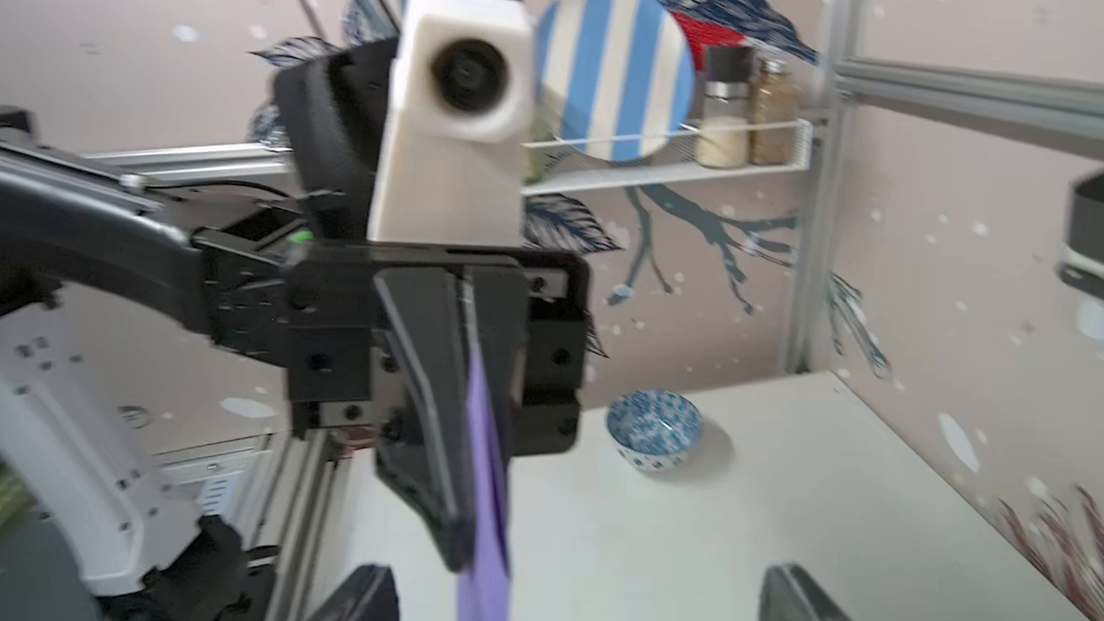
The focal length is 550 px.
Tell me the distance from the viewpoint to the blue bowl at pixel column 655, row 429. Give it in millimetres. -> The blue bowl at pixel column 655, row 429 sits about 721 millimetres away.
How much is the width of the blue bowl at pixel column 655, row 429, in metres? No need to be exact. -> I'd estimate 0.11 metres.
